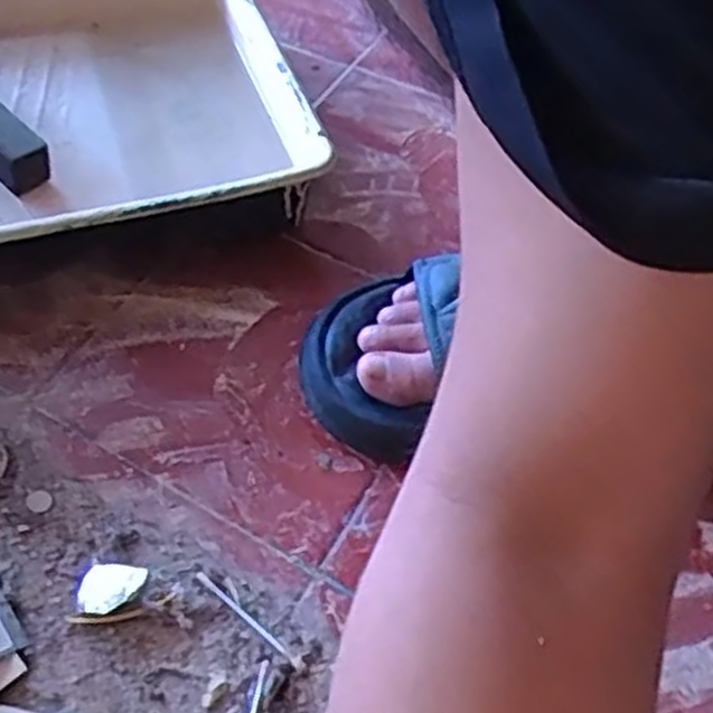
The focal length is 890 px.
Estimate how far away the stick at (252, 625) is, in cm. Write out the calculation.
Opposite edges: (196, 572), (304, 669)
True span ≈ 7.3 cm
Span in the image = √((304 − 196)² + (669 − 572)²) = 145 px
Depth = focal length × true span ÷ span in the image = 890 × 7.3 ÷ 145 = 44.8 cm
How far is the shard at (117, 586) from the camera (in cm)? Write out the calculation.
Opposite edges: (80, 584), (144, 584)
True span ≈ 3.3 cm
Span in the image = 144 − 80 = 64 px
Depth = focal length × true span ÷ span in the image = 890 × 3.3 ÷ 64 = 45.9 cm
